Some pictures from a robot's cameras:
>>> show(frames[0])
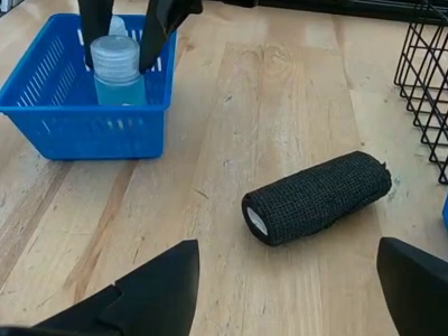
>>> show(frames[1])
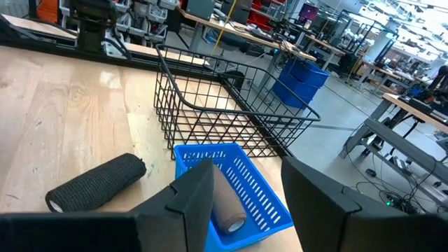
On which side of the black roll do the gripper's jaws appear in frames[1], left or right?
right
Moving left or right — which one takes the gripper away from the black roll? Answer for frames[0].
left
